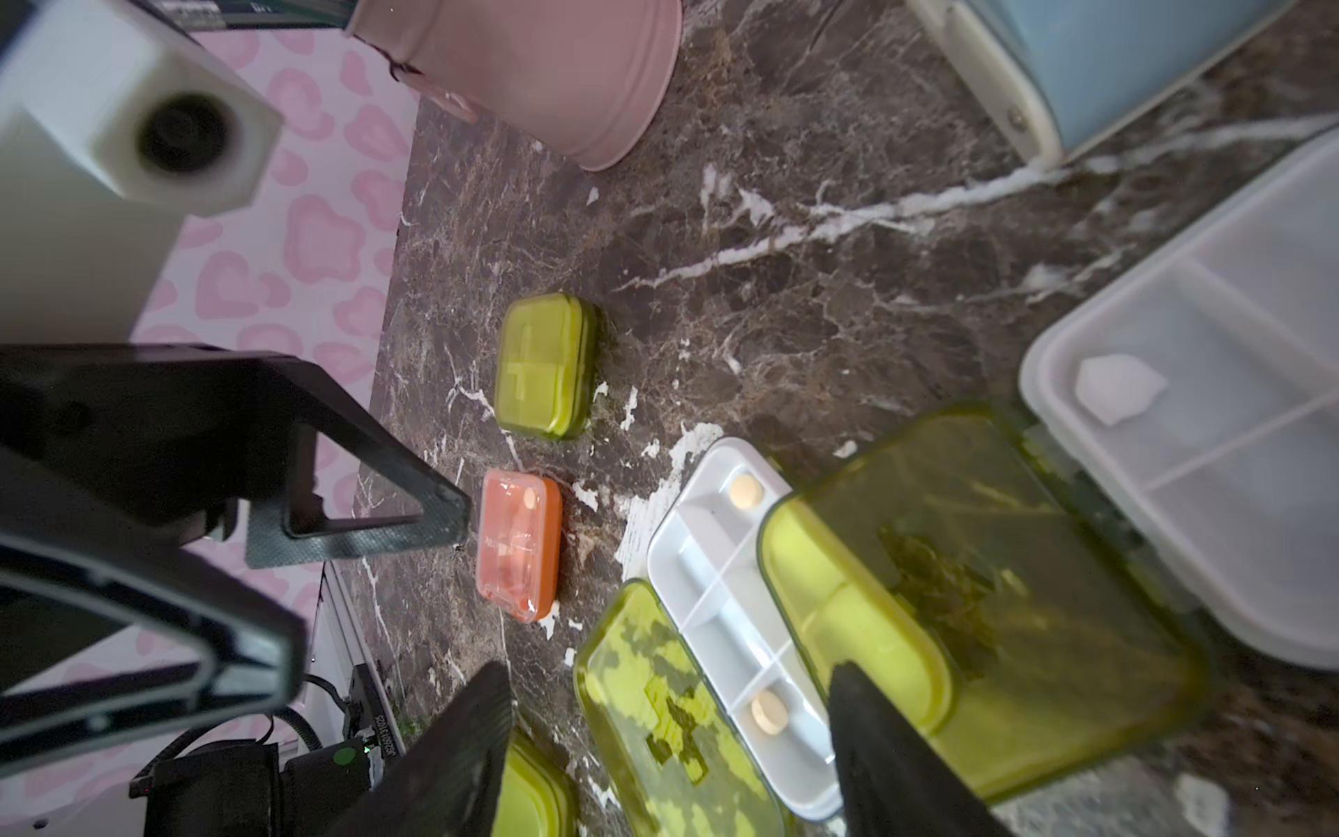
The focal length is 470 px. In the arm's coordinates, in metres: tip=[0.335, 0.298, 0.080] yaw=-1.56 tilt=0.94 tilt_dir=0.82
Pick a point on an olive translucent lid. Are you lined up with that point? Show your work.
Olive translucent lid: pixel (936, 573)
Where the gripper would land if lowered straight down: (785, 637)
Offset right in the image ≈ 0.030 m
Offset up in the image ≈ 0.017 m
Image right, in the arm's axes = (cos(yaw), sin(yaw)) = (cos(-1.56), sin(-1.56)) = (0.011, -1.000)
Image up, in the arm's axes = (-sin(yaw), cos(yaw)) = (1.000, 0.011)
Move = offset right × image right + offset up × image up = 0.030 × (0.011, -1.000) + 0.017 × (1.000, 0.011) = (0.017, -0.030) m
Goal = tip + move = (0.335, 0.298) + (0.017, -0.030) = (0.352, 0.268) m
Length of the move = √(0.017² + (-0.030)²) = 0.034 m
Lined up (within 0.02 m)? 0.034 ≥ 0.02, so no
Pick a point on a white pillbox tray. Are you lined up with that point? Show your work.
White pillbox tray: pixel (704, 573)
Where the gripper would land if lowered straight down: (785, 637)
Offset right in the image ≈ -0.037 m
Offset up in the image ≈ 0.010 m
Image right, in the arm's axes = (cos(yaw), sin(yaw)) = (cos(-1.56), sin(-1.56)) = (0.011, -1.000)
Image up, in the arm's axes = (-sin(yaw), cos(yaw)) = (1.000, 0.011)
Move = offset right × image right + offset up × image up = -0.037 × (0.011, -1.000) + 0.010 × (1.000, 0.011) = (0.010, 0.037) m
Goal = tip + move = (0.335, 0.298) + (0.010, 0.037) = (0.345, 0.335) m
Length of the move = √(0.010² + 0.037²) = 0.038 m
Lined up (within 0.02 m)? 0.038 ≥ 0.02, so no
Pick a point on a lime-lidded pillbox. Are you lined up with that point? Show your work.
Lime-lidded pillbox: pixel (546, 350)
Where the gripper would land if lowered straight down: (785, 637)
Offset right in the image ≈ -0.135 m
Offset up in the image ≈ 0.100 m
Image right, in the arm's axes = (cos(yaw), sin(yaw)) = (cos(-1.56), sin(-1.56)) = (0.011, -1.000)
Image up, in the arm's axes = (-sin(yaw), cos(yaw)) = (1.000, 0.011)
Move = offset right × image right + offset up × image up = -0.135 × (0.011, -1.000) + 0.100 × (1.000, 0.011) = (0.099, 0.136) m
Goal = tip + move = (0.335, 0.298) + (0.099, 0.136) = (0.434, 0.434) m
Length of the move = √(0.099² + 0.136²) = 0.168 m
Lined up (within 0.02 m)? 0.168 ≥ 0.02, so no
